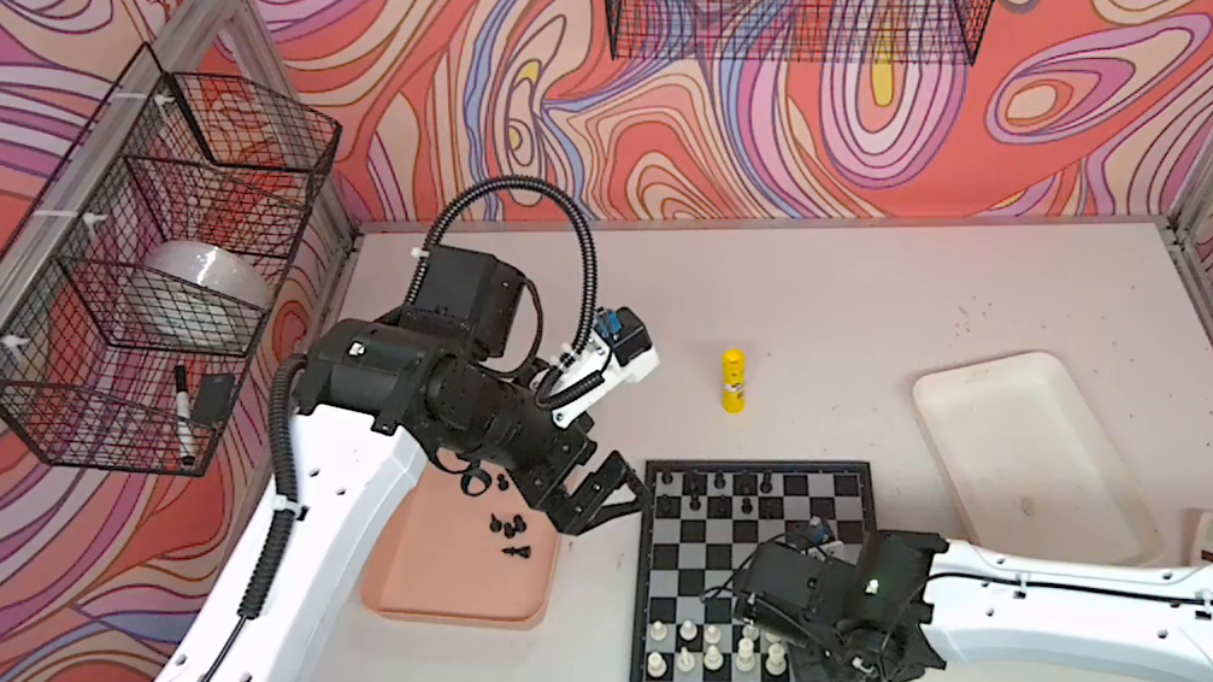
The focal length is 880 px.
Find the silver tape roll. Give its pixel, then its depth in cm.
(211, 268), 74.8 cm
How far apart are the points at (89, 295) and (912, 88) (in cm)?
90.3
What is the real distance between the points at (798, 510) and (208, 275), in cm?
60.3
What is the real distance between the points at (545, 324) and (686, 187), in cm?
64.7
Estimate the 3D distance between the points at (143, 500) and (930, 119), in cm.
98.4
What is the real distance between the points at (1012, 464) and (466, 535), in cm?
60.2
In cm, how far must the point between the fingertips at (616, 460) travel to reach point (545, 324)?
15.7
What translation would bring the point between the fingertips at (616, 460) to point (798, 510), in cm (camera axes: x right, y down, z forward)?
16.7, 9.1, 22.4
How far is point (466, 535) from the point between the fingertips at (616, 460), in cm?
30.4
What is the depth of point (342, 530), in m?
0.45
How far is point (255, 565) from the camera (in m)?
0.43
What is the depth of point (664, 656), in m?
0.83
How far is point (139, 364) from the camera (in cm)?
76.0
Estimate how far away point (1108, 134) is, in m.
1.18
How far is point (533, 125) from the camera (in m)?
1.15
